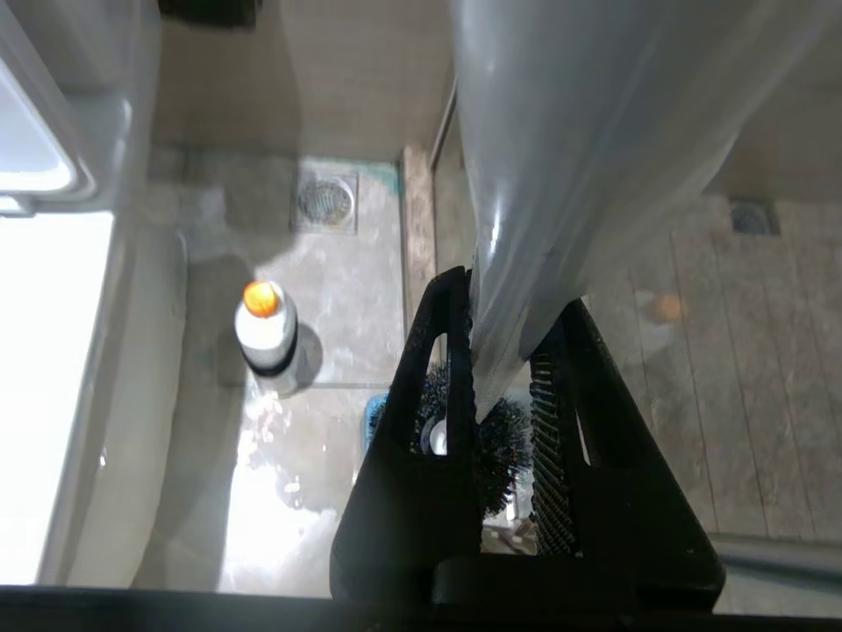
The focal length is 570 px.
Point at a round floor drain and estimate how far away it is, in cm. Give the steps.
Position in the image: (325, 203)
Edges: (297, 202), (353, 202)
Apparent size = 353 − 297 = 56 px
True size ≈ 8.6 cm
Distance = focal length × true size ÷ apparent size = 570 × 8.6 ÷ 56 = 87.5 cm
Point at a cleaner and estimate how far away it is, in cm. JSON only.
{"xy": [267, 310], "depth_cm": 53.6}
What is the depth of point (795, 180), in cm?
96.3
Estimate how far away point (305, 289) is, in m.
0.830
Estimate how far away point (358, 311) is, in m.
0.834
